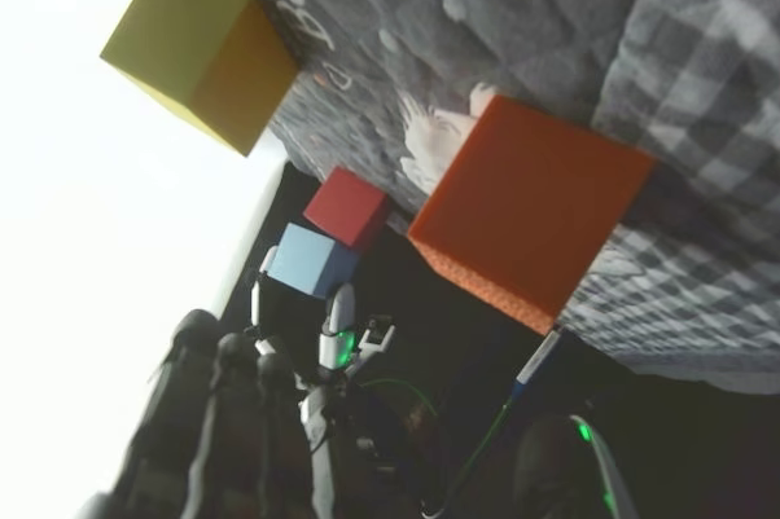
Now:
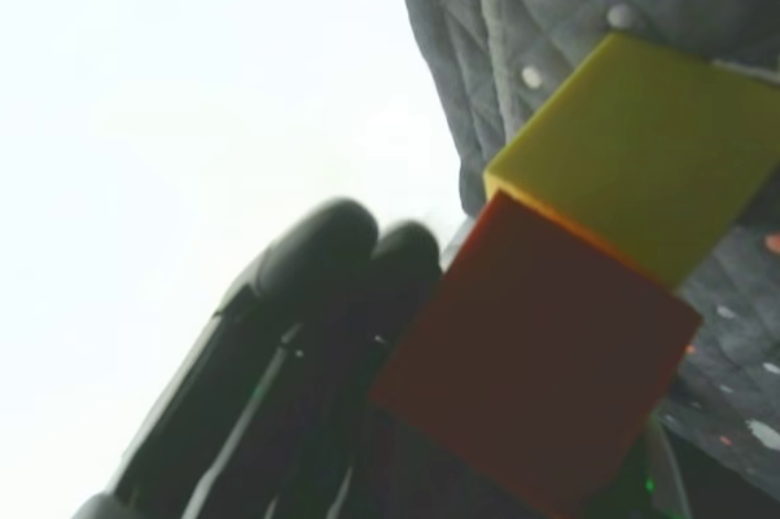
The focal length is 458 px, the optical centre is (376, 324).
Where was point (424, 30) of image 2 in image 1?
out of view
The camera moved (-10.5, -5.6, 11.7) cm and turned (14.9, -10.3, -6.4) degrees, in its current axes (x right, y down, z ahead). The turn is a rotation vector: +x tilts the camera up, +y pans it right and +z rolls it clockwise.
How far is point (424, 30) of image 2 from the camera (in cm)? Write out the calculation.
Match in image 1: out of view, so can't triangulate
Depth by eye ≈ 14.4 cm
